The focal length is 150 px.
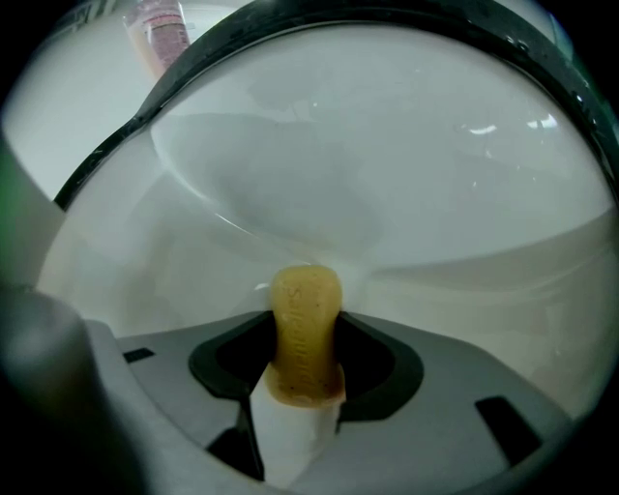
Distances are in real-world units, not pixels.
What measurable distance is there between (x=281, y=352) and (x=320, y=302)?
4.4 cm

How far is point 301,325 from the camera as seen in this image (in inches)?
3.24

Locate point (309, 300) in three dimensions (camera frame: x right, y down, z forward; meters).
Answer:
(0.002, 0.035, 0.085)

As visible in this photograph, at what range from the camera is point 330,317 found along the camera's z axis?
8.5 centimetres

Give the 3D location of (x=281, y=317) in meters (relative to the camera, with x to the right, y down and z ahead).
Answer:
(-0.016, 0.049, 0.087)

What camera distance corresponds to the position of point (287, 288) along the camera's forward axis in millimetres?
89

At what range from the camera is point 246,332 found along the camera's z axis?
63 millimetres

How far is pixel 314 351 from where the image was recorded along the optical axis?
0.078 metres

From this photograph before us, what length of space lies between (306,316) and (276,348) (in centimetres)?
3.3

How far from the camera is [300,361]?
0.251 feet

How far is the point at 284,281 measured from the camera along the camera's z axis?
3.57 inches

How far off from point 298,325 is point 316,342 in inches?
0.64

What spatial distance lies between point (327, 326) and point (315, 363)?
2.7cm

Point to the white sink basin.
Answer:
(387, 174)

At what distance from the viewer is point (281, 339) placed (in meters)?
0.084
